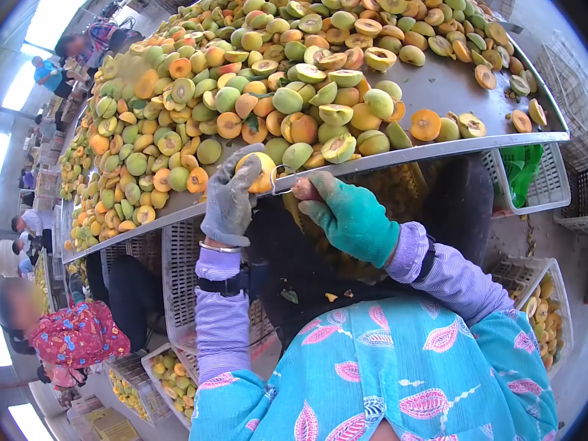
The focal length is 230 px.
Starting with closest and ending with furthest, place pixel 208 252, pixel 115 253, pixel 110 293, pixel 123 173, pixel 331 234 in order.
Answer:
pixel 331 234 < pixel 208 252 < pixel 123 173 < pixel 110 293 < pixel 115 253

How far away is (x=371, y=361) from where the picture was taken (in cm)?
19.2

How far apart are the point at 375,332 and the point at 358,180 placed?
1.451ft

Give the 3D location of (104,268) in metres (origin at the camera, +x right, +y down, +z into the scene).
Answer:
(-0.928, 0.225, 0.792)

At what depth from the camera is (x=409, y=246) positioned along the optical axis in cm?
23.7

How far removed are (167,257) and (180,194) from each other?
11.38 inches

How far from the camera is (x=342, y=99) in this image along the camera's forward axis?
0.359m

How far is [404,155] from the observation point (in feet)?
1.054

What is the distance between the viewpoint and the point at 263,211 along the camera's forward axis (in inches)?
17.96

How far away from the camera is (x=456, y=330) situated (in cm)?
19.3

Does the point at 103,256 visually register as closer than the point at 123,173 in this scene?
No

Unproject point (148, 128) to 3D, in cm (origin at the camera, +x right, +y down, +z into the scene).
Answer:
(-40.4, -26.2, 49.4)

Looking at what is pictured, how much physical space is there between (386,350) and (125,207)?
67.0 centimetres

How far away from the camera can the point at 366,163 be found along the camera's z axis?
342mm

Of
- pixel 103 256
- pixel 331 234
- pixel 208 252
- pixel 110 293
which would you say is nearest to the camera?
pixel 331 234

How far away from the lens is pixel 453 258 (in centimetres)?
23.2

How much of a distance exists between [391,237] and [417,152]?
173 mm

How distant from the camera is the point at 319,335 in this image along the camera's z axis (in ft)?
0.834

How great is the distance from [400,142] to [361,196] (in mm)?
165

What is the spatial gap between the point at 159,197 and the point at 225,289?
36.3 cm

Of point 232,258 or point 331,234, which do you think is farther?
point 232,258

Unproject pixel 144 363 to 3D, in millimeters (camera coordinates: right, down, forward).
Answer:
(-664, 635, 686)

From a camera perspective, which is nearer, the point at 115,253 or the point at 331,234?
the point at 331,234
